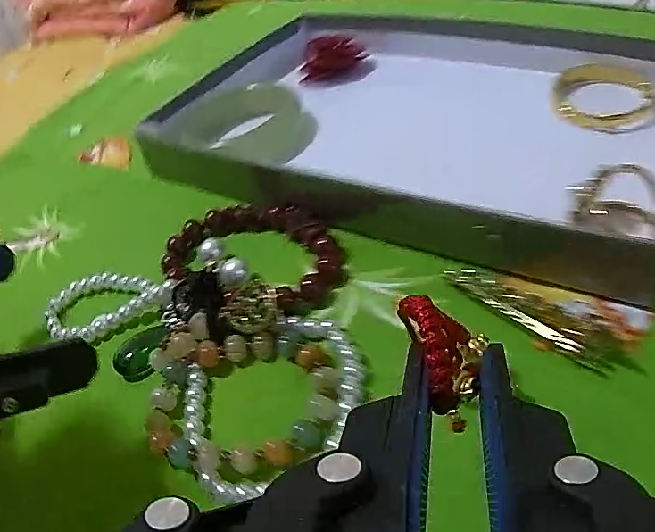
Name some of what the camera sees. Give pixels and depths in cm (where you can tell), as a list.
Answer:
- gold hairpin (537, 309): 18.4 cm
- red cord bracelet (435, 344)
- grey tray (410, 211): 20.8 cm
- gold bangle (607, 96)
- red flower (335, 59): 34.7 cm
- jade bangle (254, 112)

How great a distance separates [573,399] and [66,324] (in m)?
0.228

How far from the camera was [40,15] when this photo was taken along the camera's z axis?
1.449 m

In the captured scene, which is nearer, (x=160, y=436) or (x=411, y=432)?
(x=411, y=432)

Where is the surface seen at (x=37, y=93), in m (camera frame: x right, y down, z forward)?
(-0.703, -0.378, 1.126)

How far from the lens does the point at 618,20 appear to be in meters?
0.340

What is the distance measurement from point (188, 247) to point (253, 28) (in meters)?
0.318

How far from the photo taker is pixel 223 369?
20.6 centimetres

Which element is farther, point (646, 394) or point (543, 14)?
point (543, 14)

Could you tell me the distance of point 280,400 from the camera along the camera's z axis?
19.0 cm

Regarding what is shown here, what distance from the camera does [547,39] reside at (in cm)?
28.8

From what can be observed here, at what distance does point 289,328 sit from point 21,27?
2.414 m

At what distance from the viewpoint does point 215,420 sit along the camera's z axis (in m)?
0.191

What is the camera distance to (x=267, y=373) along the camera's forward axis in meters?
0.200

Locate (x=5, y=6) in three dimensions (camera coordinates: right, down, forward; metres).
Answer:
(-1.426, -1.016, 1.847)

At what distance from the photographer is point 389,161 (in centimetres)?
27.2

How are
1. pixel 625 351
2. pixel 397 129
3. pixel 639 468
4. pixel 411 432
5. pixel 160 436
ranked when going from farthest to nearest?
pixel 397 129, pixel 160 436, pixel 625 351, pixel 639 468, pixel 411 432

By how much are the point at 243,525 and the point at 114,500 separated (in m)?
0.128
